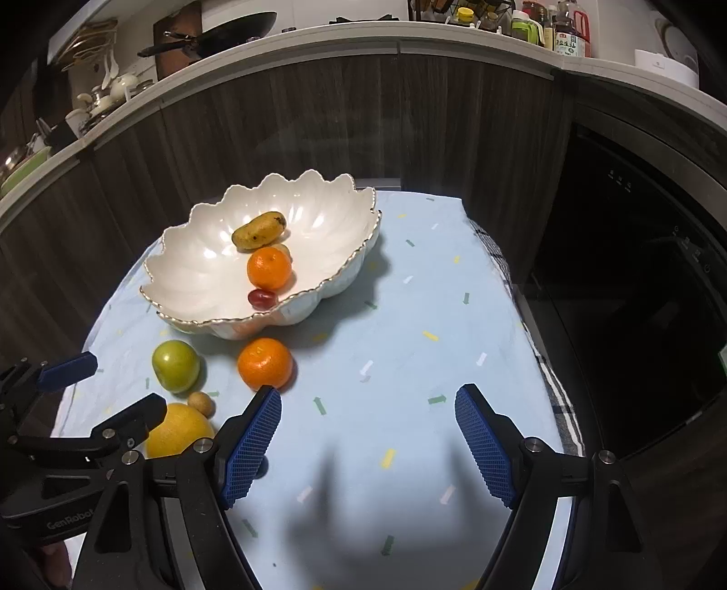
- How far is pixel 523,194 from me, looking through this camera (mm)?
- About 594 mm.
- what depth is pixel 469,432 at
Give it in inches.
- About 3.8 in.
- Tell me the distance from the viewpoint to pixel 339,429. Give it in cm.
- About 19.2 cm.
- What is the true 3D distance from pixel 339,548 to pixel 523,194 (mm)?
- About 773 mm.
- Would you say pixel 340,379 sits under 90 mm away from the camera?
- Nope.
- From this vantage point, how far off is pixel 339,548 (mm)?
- About 131 mm.
